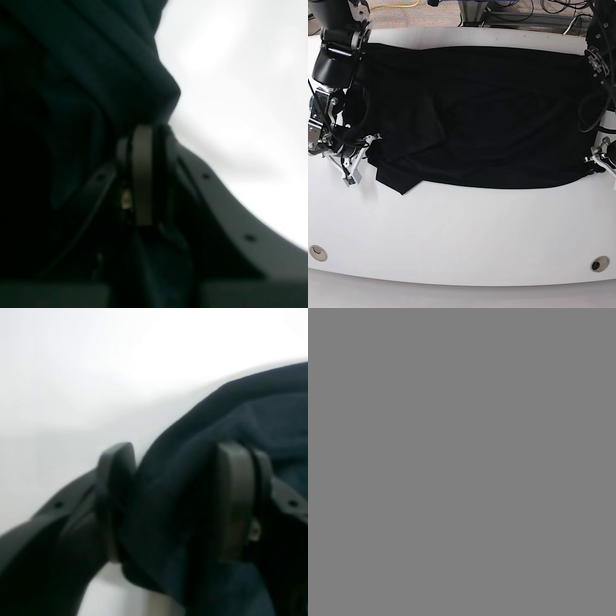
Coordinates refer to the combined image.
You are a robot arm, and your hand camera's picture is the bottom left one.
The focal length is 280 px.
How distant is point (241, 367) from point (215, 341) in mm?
19

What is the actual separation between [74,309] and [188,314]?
5.5 centimetres

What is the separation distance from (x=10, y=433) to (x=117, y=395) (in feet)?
0.156

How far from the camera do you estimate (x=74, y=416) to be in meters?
0.129

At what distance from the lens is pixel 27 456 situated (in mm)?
123

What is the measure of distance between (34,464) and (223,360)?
10.5cm

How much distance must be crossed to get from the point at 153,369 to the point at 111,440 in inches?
1.61

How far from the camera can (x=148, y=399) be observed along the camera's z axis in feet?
0.448

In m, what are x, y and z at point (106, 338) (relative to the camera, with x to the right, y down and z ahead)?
(-0.022, -0.057, 0.136)

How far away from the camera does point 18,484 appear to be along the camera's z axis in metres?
0.121

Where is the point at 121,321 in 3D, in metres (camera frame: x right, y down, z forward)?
(-0.015, -0.066, 0.138)

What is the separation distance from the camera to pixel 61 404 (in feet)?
0.420

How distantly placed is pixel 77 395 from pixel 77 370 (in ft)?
0.037

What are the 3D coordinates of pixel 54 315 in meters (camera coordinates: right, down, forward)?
(-0.044, -0.065, 0.133)

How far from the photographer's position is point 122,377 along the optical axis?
135 millimetres

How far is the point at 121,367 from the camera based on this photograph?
13.6 cm

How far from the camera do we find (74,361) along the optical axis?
5.19 inches

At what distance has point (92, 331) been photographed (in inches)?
5.32
